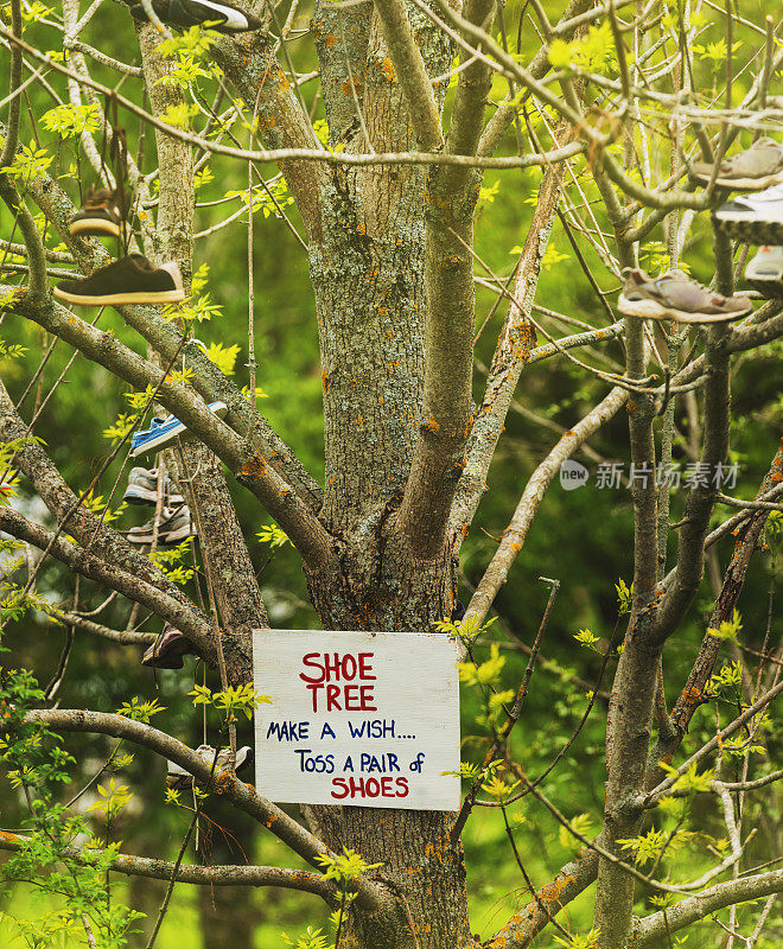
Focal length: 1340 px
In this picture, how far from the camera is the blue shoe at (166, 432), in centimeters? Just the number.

358.3

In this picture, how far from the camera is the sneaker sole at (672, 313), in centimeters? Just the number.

251.7

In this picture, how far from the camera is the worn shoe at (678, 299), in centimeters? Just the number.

255.5

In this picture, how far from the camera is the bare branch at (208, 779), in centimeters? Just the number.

329.7

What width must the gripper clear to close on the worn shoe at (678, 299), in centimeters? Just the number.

9.4

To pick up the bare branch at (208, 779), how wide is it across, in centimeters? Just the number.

5.5

